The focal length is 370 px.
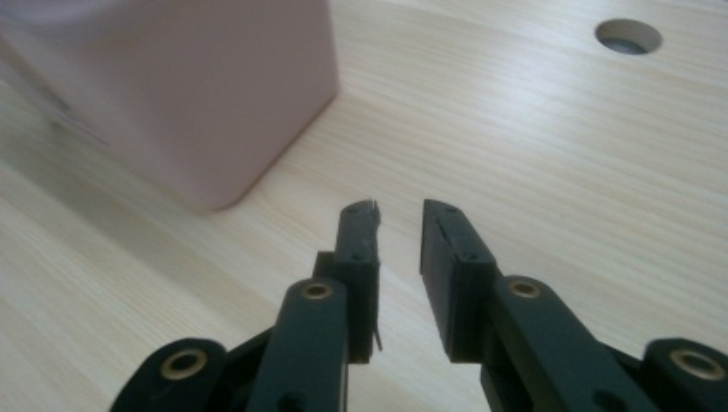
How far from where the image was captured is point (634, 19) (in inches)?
12.24

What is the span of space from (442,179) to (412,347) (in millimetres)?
105

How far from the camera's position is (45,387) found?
7.49 inches

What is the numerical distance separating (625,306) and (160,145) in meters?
0.24

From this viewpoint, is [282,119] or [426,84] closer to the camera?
[282,119]

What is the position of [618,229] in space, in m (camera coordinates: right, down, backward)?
(0.144, 0.013, -0.208)

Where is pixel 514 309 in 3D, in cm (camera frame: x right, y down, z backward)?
(2.6, 1.8, -6.5)

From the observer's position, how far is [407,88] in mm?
285

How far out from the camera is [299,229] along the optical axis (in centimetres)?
22.6

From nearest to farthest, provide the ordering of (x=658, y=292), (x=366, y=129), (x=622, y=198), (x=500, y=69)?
(x=658, y=292) → (x=622, y=198) → (x=366, y=129) → (x=500, y=69)

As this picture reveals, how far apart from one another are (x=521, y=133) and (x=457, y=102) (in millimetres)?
51

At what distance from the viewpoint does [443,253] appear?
83 mm

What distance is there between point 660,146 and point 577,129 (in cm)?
5.0

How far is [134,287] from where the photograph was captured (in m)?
0.21

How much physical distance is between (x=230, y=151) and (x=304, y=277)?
3.28 inches

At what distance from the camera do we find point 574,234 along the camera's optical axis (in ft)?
0.69

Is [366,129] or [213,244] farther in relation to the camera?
[366,129]

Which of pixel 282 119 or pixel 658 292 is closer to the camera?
pixel 658 292

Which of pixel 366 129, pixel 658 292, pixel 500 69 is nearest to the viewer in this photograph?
pixel 658 292

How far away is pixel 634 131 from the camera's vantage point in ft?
0.81

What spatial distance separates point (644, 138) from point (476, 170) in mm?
114

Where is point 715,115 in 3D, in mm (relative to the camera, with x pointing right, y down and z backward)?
(235, -60, -248)

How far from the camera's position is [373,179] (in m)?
0.24
